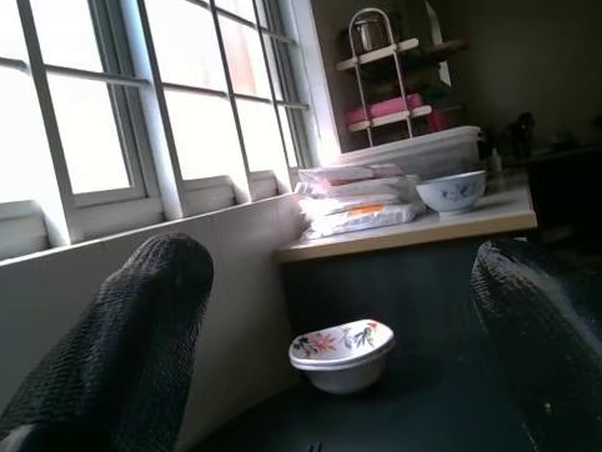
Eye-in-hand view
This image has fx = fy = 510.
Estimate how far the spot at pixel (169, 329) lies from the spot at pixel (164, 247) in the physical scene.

~1.5 cm

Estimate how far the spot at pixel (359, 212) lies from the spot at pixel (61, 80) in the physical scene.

~48.7 cm

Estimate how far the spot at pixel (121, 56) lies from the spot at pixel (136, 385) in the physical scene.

~73.4 cm

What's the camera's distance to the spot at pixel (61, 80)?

That's 61.2 cm.

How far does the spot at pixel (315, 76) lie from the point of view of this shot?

It's roughly 122.0 cm from the lens.

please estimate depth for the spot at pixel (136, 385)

The camera is 6.6 cm from the spot at pixel (136, 385).

